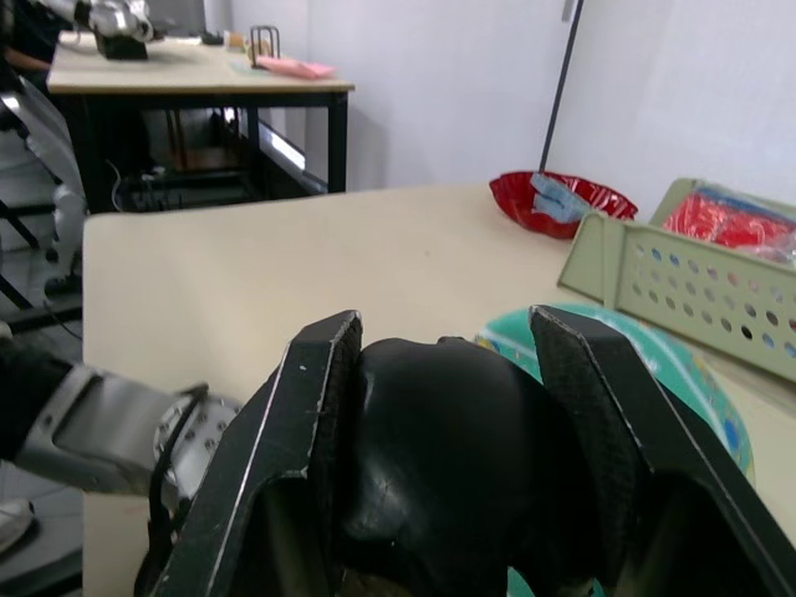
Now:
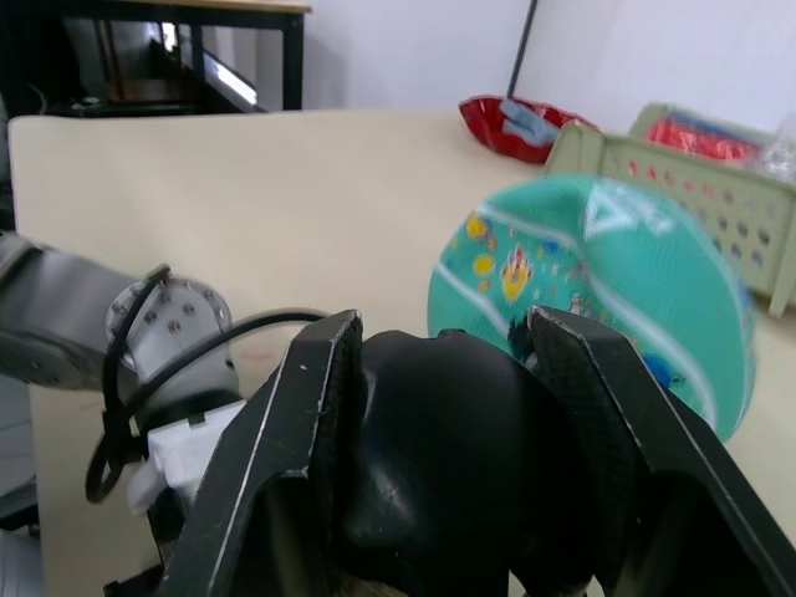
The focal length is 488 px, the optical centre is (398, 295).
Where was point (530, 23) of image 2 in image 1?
[560, 97]
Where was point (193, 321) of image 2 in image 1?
hidden
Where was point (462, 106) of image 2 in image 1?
[492, 183]
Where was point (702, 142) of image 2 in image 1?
[733, 219]
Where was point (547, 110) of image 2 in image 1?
[579, 181]
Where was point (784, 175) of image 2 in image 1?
out of view
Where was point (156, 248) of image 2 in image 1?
[205, 342]
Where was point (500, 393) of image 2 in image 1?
on the gripper
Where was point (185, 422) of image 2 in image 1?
hidden
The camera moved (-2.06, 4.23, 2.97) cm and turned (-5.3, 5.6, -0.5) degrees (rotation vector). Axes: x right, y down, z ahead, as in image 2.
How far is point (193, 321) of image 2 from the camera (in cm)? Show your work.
Same point in image 1: hidden, so can't triangulate
Depth ≈ 23.9 cm
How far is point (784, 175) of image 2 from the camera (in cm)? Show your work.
Same point in image 1: out of view, so can't triangulate
Depth ≈ 45.1 cm
